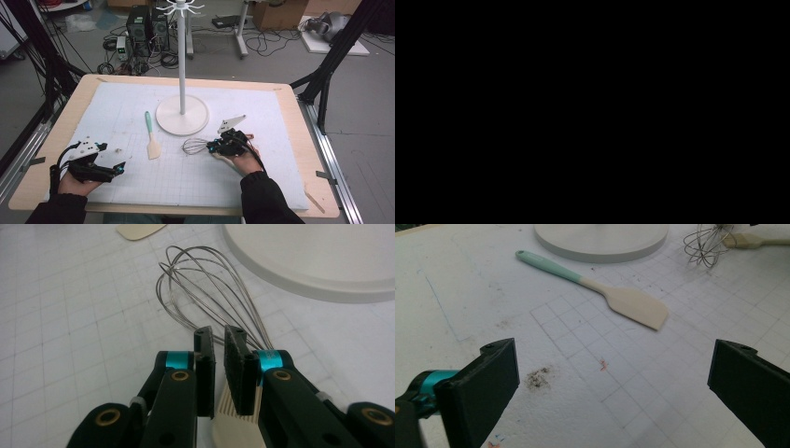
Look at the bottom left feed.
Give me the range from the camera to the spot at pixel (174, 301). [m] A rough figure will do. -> Roughly 0.17 meters from the viewpoint.
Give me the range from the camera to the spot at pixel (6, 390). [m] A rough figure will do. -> Roughly 0.15 meters from the viewpoint.
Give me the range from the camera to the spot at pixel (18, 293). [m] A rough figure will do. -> Roughly 0.20 meters from the viewpoint.
